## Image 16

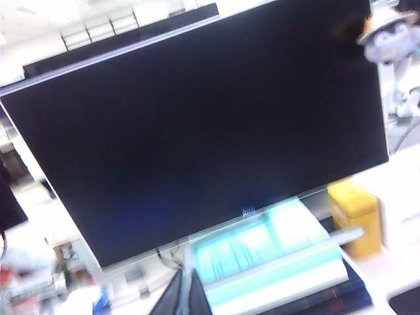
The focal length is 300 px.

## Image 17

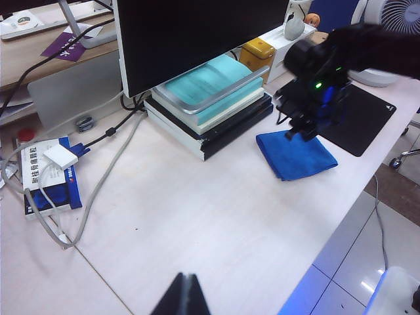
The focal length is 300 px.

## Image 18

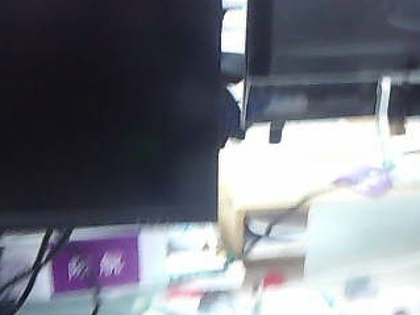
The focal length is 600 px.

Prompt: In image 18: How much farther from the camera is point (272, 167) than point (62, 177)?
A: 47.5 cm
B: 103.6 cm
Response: A

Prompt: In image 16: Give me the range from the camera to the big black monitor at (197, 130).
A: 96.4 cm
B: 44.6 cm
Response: B

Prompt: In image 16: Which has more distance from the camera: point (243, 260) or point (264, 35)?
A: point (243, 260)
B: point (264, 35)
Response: A

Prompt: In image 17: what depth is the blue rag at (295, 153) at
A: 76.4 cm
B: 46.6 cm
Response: A

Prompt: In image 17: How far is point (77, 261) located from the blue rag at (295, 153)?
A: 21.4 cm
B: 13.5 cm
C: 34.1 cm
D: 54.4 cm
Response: D

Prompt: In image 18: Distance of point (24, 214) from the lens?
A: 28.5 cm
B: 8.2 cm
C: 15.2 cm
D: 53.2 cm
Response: D

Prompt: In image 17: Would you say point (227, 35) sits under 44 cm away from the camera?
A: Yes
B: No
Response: B

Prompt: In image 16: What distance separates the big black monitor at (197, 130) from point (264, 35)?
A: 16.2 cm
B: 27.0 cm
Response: A

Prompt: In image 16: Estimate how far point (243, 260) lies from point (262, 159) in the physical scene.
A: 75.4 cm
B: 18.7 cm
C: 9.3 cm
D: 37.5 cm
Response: B

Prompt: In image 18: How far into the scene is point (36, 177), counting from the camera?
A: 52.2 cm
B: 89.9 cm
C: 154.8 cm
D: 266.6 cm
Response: A

